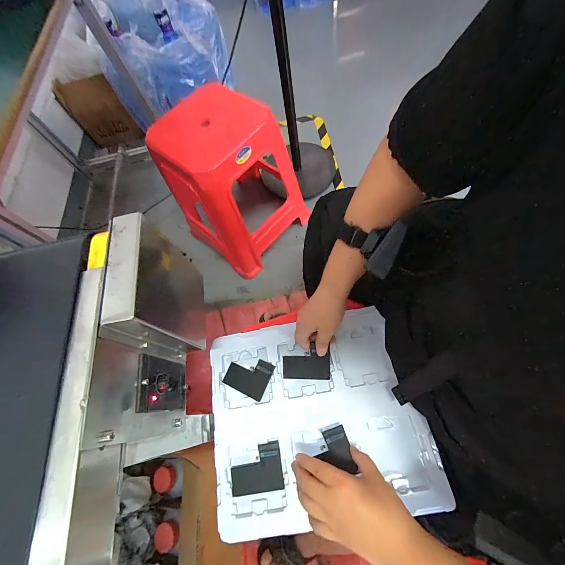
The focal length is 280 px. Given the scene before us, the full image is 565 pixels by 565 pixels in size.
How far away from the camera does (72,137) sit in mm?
1420

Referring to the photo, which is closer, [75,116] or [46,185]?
[46,185]

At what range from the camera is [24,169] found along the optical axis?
3.776 feet

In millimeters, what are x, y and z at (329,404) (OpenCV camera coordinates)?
(75, 193, 436)

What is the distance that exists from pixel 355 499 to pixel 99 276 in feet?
1.152

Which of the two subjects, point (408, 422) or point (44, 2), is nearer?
point (408, 422)

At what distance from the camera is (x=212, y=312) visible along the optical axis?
1.069 meters

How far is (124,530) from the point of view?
0.571m

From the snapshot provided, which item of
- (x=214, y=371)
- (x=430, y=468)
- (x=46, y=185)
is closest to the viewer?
(x=430, y=468)

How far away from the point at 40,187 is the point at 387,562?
1677mm

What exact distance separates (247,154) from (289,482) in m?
0.766

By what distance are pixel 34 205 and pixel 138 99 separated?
715 millimetres

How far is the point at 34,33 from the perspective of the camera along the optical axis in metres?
0.751

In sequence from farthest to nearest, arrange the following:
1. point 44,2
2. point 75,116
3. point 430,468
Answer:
point 75,116 > point 44,2 > point 430,468

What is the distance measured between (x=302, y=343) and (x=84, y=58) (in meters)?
1.499

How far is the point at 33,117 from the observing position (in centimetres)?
105.9

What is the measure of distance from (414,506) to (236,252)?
0.867 m

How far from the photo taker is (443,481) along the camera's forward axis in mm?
370

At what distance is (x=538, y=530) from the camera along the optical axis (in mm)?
235

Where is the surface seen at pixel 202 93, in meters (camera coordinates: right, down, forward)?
(-0.241, -0.565, 0.827)

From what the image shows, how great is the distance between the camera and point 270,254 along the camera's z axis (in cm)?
117.7

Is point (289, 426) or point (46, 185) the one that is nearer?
point (289, 426)

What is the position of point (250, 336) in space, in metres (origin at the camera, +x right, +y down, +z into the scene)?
(-0.057, 0.098, 0.498)
